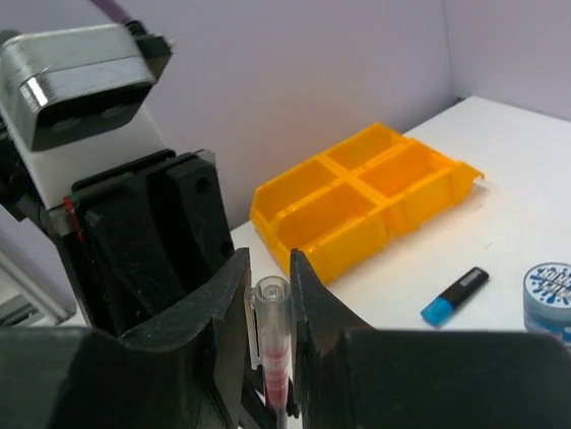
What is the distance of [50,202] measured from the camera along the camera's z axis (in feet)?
0.515

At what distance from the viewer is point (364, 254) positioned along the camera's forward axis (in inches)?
24.81

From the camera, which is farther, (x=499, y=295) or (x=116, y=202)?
(x=499, y=295)

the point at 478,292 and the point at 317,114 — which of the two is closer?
the point at 478,292

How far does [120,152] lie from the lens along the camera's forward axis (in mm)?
172

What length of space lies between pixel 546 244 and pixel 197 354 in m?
0.599

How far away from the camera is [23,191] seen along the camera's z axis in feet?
0.700

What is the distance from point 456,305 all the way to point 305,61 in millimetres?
533

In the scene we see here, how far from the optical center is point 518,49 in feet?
2.419

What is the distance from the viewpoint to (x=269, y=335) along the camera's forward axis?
135 millimetres

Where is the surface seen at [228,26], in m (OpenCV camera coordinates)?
(-0.102, -0.334, 0.703)

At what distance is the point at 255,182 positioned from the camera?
86.2 cm

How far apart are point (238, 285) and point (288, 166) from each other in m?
0.777

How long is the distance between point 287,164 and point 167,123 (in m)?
0.267

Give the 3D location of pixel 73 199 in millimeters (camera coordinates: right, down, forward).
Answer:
(-82, -6, 152)

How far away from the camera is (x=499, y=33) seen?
2.480ft

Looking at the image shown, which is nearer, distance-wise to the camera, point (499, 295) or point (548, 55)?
point (499, 295)

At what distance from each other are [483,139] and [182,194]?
74.3cm

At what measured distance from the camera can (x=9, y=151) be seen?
0.189m

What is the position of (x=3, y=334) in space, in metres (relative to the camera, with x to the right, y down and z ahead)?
(-0.025, 0.010, 0.034)

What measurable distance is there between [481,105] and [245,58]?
0.519 m

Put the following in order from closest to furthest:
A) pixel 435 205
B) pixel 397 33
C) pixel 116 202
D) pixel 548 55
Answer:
1. pixel 116 202
2. pixel 435 205
3. pixel 548 55
4. pixel 397 33

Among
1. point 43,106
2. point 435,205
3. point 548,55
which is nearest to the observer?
point 43,106
